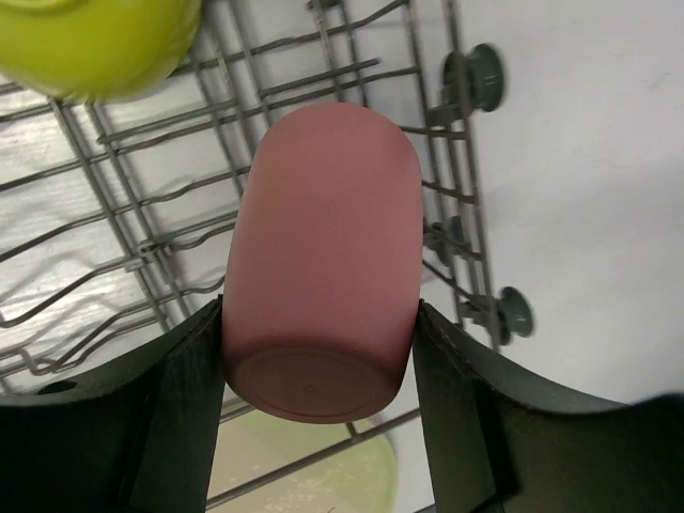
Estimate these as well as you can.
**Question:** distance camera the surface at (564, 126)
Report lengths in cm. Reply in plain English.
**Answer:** Its depth is about 29.8 cm.

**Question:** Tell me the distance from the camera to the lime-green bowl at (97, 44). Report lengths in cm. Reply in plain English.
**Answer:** That's 16.1 cm.

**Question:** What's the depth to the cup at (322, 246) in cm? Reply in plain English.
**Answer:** It's 12.3 cm away.

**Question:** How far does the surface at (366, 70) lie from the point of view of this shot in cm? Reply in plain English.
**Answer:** That's 24.4 cm.

